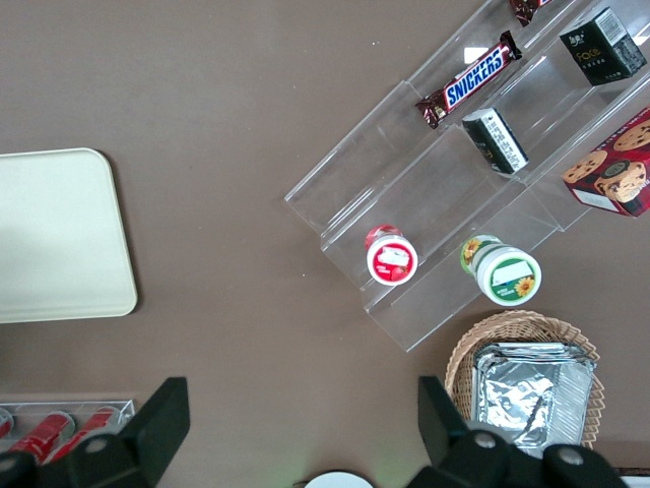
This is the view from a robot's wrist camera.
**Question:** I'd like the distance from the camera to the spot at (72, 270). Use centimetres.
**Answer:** Around 63.1 centimetres.

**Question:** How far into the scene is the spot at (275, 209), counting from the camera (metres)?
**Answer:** Around 0.598 metres.

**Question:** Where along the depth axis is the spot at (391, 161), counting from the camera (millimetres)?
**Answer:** Around 574 millimetres.

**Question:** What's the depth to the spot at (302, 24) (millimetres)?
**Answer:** Around 535 millimetres.

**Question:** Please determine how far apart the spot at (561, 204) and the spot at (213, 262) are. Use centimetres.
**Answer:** Around 48.0 centimetres.

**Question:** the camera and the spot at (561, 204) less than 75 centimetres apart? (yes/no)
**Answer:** Yes.

